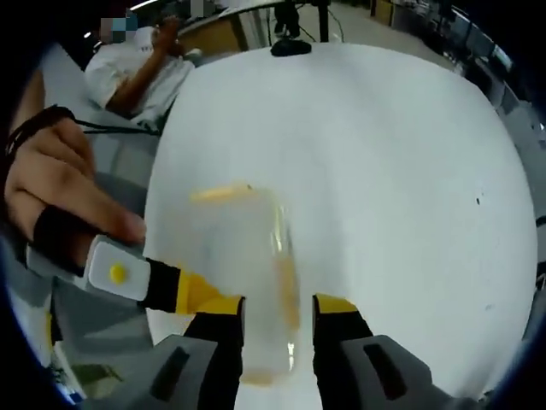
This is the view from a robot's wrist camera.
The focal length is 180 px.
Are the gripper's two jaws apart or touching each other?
Apart
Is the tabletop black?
No, it's white.
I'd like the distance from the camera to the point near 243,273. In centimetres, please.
~20.3 cm
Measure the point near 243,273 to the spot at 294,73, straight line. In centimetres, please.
~37.3 cm
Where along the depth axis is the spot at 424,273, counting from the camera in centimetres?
~16.0 cm
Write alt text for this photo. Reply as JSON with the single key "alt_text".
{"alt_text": "A gripper with yellow-tipped black jaws over a white table holding a clear, see-through object, with a hand at the left and a seated person in the background."}
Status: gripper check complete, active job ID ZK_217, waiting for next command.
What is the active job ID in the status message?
The active job ID is ZK_217.
